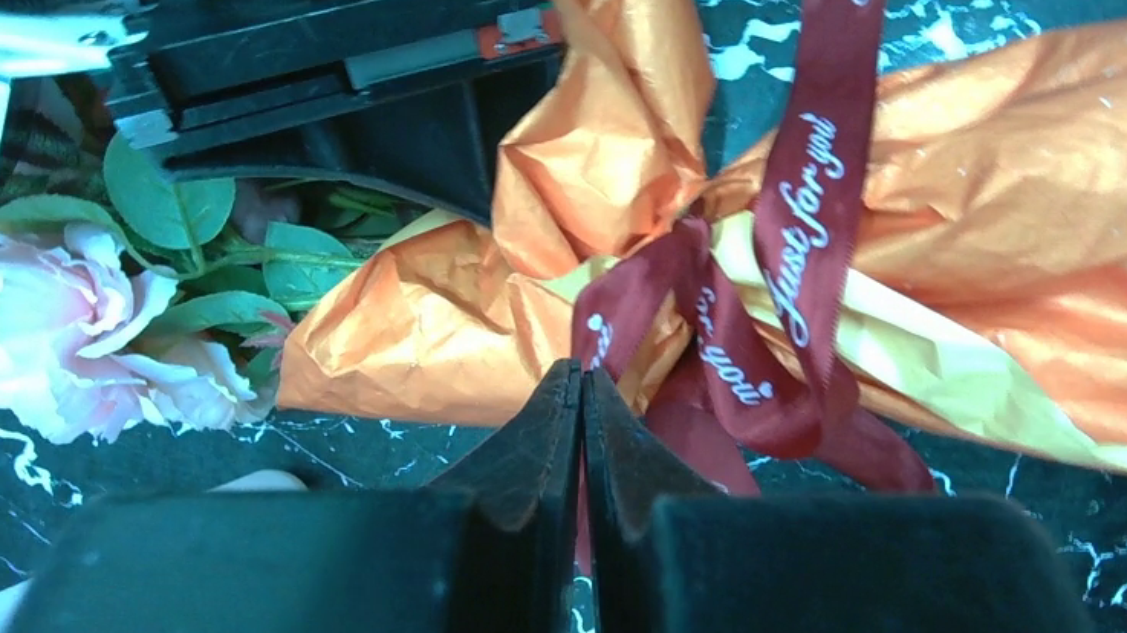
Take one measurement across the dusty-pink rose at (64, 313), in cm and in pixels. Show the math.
Actual size ≈ 6.2 cm
Opposite edges: (64, 228), (64, 442)
Size in pixels = 442 − 228 = 214 px
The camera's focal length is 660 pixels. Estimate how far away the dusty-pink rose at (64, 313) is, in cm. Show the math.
Depth = focal length × actual size / size in pixels = 660 × 6.2 / 214 = 19.1 cm
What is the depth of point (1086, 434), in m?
0.148
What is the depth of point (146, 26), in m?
0.139
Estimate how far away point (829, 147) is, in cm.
17.0
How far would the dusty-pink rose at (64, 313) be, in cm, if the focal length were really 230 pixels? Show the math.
Depth = focal length × actual size / size in pixels = 230 × 6.2 / 214 = 6.7 cm
